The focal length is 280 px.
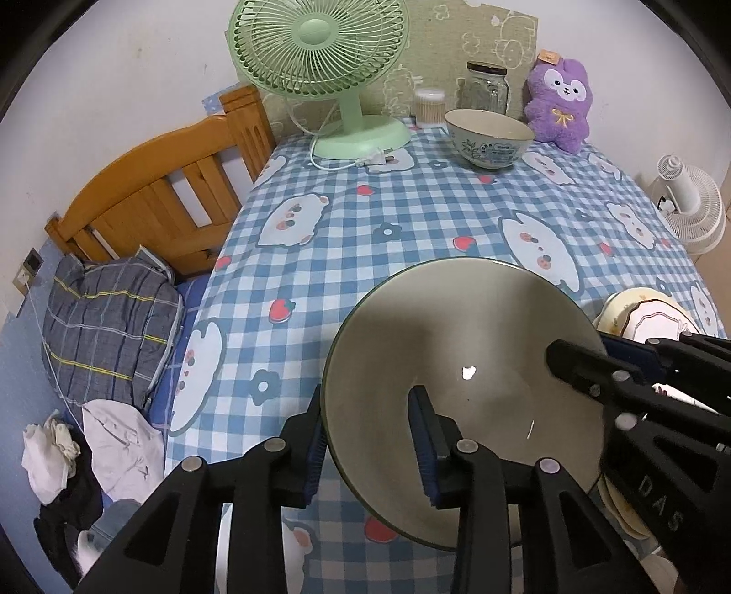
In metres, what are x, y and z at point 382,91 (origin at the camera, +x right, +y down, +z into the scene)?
(0.027, -0.442, 0.410)

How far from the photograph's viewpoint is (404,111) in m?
0.45

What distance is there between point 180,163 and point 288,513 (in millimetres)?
686

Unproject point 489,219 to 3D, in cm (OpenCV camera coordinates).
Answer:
(13.0, -10.8, 26.9)

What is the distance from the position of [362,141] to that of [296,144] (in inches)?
5.99

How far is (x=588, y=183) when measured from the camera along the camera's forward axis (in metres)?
0.31

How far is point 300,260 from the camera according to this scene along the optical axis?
26.3 cm

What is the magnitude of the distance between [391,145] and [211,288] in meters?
0.33

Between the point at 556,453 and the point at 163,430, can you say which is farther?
the point at 163,430

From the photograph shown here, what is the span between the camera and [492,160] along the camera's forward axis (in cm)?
28.6

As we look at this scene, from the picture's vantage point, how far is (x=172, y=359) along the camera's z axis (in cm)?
58.2

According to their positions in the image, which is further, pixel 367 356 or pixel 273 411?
pixel 273 411

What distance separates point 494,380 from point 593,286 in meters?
0.18

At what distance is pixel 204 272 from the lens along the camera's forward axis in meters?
0.78

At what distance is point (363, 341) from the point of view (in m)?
0.12

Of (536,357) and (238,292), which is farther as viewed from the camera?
(238,292)

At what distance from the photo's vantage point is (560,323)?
115 millimetres

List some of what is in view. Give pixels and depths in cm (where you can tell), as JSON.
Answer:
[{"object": "swab tub", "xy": [429, 108], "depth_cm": 38.1}, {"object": "glass jar", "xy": [489, 87]}, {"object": "green fan", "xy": [320, 55]}, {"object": "blue checked tablecloth", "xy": [365, 218], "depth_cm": 28.8}, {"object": "pillow", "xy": [109, 329]}, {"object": "purple plush", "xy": [559, 102]}]
